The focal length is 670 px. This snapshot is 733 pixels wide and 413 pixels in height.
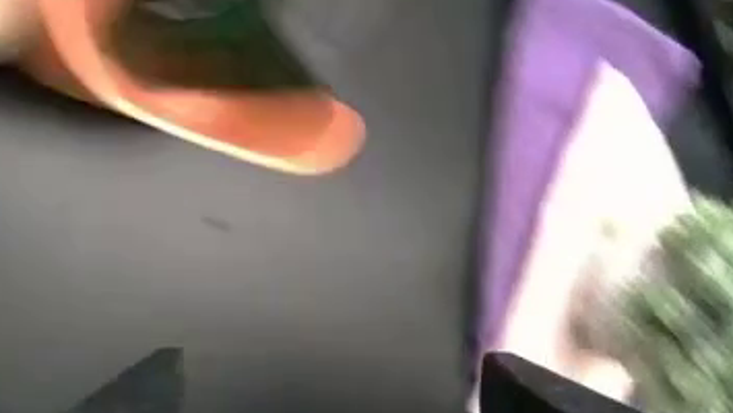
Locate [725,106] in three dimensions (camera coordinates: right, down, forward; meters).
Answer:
(0.325, -0.089, 0.685)

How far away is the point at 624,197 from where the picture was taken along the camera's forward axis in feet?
1.69

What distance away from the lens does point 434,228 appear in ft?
1.20

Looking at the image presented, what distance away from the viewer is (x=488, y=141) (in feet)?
1.29

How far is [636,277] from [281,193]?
0.27 metres

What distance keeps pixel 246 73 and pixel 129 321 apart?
0.11m

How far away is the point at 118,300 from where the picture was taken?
0.753 ft

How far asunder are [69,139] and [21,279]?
49 mm

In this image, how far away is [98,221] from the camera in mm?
220

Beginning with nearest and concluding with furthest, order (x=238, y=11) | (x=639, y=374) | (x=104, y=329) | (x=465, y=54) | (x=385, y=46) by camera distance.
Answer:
(x=238, y=11) → (x=104, y=329) → (x=385, y=46) → (x=465, y=54) → (x=639, y=374)

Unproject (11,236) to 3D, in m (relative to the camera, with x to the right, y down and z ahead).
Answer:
(-0.113, 0.009, 0.198)

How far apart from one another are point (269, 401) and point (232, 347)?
0.04 meters

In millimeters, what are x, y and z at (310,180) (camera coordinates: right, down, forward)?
(-25, -11, 294)

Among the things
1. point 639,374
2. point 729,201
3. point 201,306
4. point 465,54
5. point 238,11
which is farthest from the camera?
point 729,201

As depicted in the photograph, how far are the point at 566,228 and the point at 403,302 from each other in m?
0.16

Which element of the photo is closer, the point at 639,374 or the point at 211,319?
the point at 211,319

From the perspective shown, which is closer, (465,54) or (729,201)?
(465,54)

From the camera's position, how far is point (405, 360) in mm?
365

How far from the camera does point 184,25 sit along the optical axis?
0.18 metres

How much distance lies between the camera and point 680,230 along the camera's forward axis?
443 mm

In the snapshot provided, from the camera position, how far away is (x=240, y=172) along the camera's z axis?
0.870 ft
